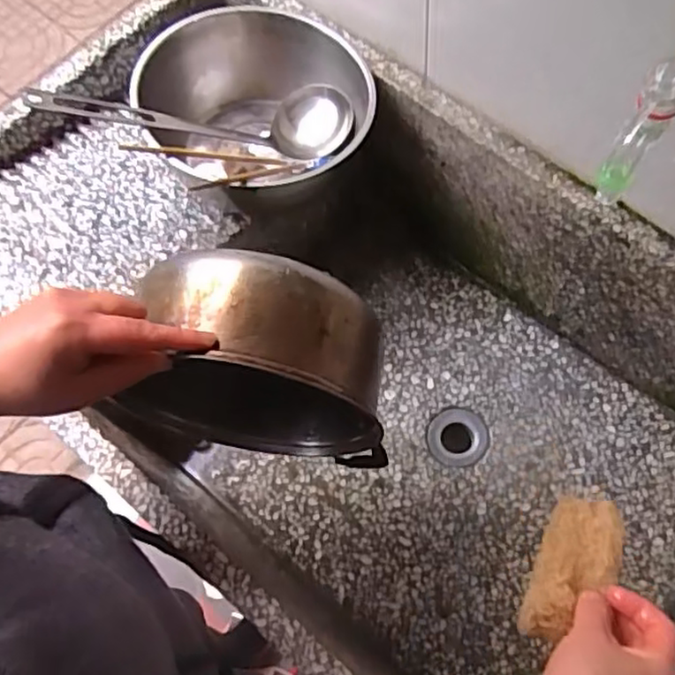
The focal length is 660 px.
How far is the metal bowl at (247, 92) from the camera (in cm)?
67.6
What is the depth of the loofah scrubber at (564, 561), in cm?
47.0
